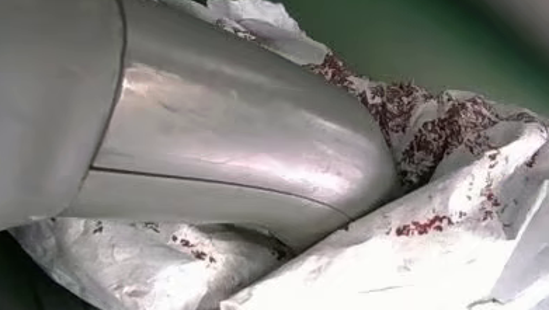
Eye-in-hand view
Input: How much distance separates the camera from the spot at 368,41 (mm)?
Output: 169 mm
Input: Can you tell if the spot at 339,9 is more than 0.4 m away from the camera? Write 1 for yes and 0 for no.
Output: 0
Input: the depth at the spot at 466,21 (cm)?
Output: 16.4 cm
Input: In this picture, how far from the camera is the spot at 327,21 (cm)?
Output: 16.8 cm
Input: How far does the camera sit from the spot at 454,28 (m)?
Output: 0.166 m
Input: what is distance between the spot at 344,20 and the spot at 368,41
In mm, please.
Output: 9 mm
